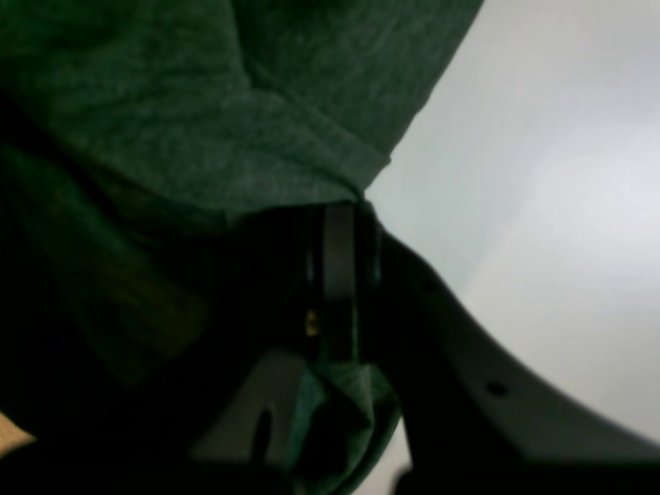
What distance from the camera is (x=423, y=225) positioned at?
14.1 centimetres

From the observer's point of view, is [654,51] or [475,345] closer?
[475,345]

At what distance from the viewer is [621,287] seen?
0.151 m

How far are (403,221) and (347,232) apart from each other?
50mm

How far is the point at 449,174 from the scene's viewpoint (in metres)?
0.137

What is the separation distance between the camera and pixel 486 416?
50 mm

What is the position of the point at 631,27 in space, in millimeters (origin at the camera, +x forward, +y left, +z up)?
(127, -107, 78)

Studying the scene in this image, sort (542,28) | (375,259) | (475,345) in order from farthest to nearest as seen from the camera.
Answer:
(542,28) → (375,259) → (475,345)

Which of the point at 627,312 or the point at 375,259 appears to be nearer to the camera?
the point at 375,259

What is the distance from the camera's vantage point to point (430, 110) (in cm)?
13.2

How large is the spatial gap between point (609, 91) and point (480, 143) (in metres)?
0.052

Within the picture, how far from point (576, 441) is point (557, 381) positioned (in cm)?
13.8

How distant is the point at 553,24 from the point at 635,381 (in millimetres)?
154

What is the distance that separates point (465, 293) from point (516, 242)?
0.028 metres

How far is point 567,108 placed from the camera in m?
0.134

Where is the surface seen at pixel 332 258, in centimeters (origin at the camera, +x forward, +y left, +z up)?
(9.4, -0.1, -0.3)

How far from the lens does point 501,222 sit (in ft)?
0.467

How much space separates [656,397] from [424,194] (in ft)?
0.479

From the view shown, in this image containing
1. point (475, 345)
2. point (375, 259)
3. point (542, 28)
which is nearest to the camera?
point (475, 345)

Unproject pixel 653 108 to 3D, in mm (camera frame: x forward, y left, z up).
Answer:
(135, -122, 52)

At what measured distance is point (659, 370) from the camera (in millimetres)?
160

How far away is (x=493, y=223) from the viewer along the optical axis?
14.2 cm
